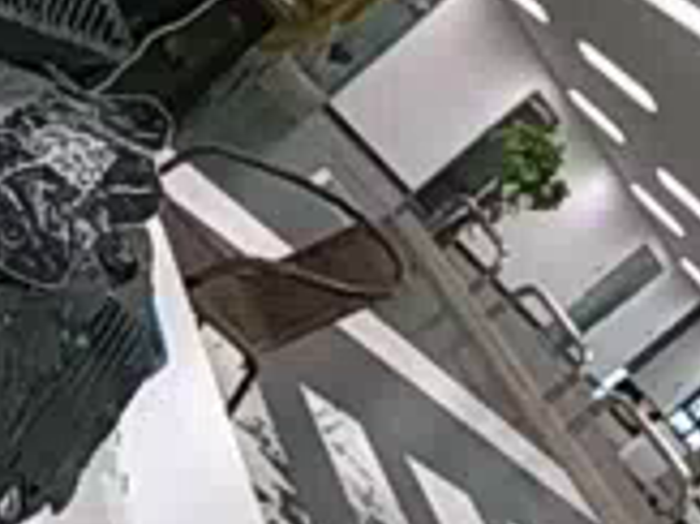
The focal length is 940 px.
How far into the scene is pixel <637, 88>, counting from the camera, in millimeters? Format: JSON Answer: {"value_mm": 7225}
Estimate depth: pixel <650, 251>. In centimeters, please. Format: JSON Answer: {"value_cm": 817.9}
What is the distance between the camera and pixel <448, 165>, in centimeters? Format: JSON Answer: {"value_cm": 708.3}
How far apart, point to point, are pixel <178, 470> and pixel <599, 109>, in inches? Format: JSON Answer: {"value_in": 294.8}
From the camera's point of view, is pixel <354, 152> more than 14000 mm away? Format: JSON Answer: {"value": false}
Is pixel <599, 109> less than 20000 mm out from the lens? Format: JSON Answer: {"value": true}
